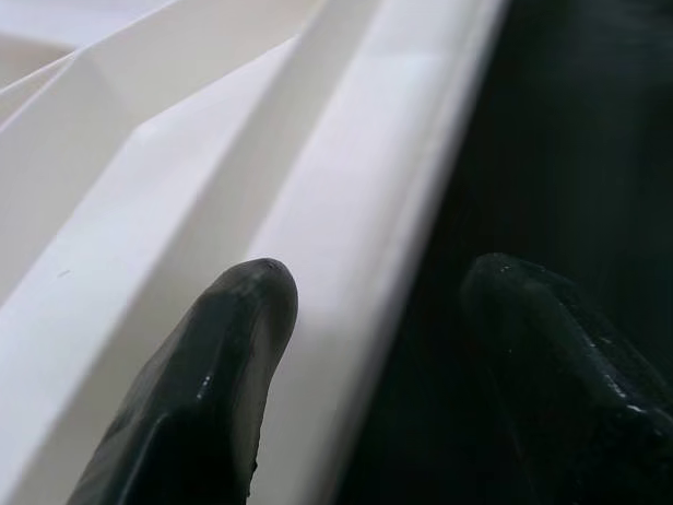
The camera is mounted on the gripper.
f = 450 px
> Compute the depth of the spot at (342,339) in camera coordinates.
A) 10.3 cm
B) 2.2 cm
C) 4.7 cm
A
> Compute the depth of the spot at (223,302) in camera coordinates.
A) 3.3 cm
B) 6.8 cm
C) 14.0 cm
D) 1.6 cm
B
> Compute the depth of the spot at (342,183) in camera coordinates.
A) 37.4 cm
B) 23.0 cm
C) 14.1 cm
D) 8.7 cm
C
